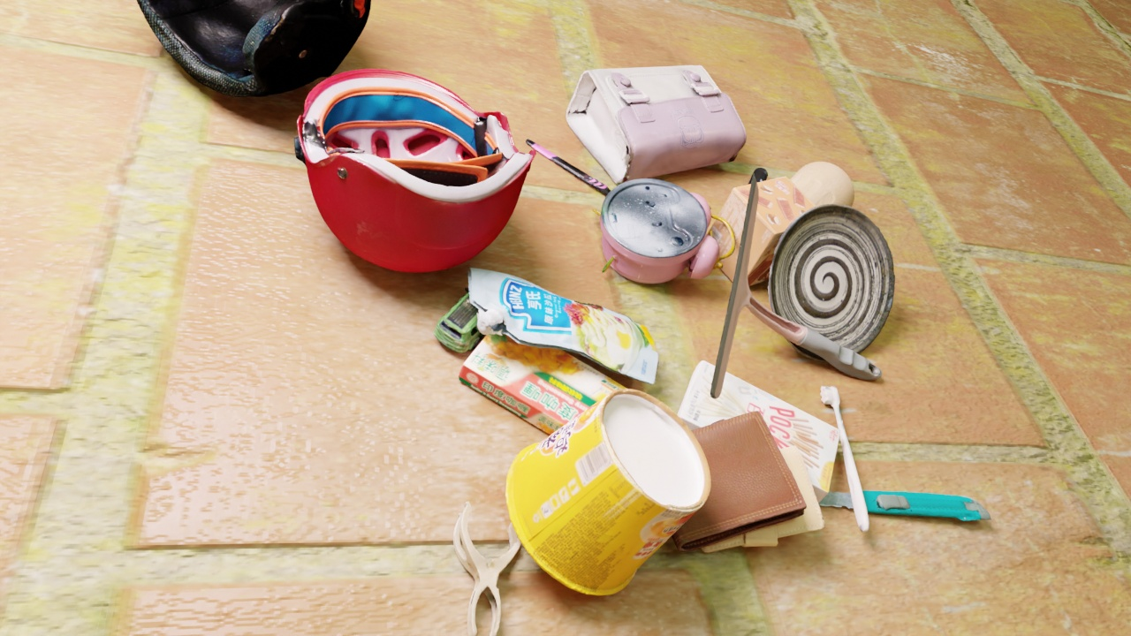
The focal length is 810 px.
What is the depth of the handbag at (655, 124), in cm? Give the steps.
Opposite edges: (572, 130), (734, 105)
Real size ≈ 21.1 cm
Size in pixels = √((734 − 572)² + (130 − 105)²) = 164 px
Distance = focal length × real size / size in pixels = 810 × 21.1 / 164 = 104.2 cm
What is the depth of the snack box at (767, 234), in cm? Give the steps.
Opposite edges: (790, 179), (727, 278)
Real size ≈ 13.8 cm
Size in pixels = √((790 − 727)² + (278 − 179)²) = 117 px
Distance = focal length × real size / size in pixels = 810 × 13.8 / 117 = 95.5 cm
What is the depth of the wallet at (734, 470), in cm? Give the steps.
Opposite edges: (673, 539), (803, 496)
Real size ≈ 12.0 cm
Size in pixels = √((803 − 673)² + (539 − 496)²) = 137 px
Distance = focal length × real size / size in pixels = 810 × 12.0 / 137 = 70.9 cm
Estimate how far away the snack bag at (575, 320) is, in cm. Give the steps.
Opposite edges: (468, 297), (658, 355)
Real size ≈ 19.0 cm
Size in pixels = √((658 − 468)² + (355 − 297)²) = 199 px
Distance = focal length × real size / size in pixels = 810 × 19.0 / 199 = 77.3 cm
